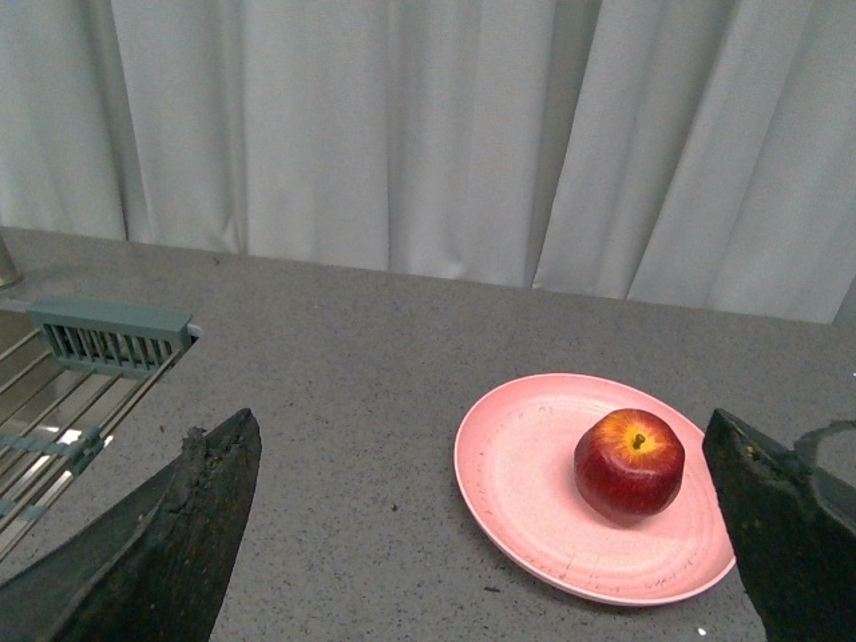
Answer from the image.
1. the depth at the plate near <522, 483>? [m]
Approx. 0.439 m
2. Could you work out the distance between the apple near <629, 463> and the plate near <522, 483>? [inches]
Approx. 3.8 in
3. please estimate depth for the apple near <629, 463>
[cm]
Approx. 37.6 cm
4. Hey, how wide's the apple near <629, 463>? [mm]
Approx. 84 mm
